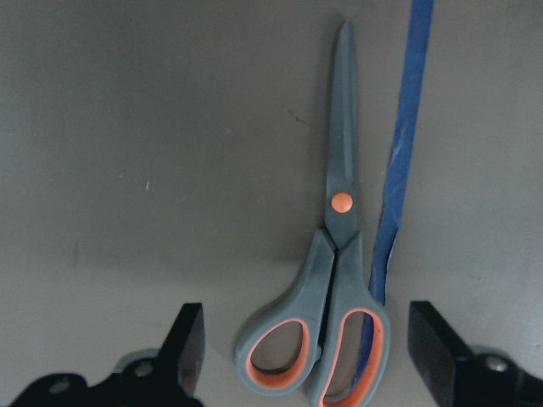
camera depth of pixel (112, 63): 17.4 centimetres.
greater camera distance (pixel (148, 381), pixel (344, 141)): Pixel (344, 141).
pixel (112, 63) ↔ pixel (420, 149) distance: 14.8 centimetres.
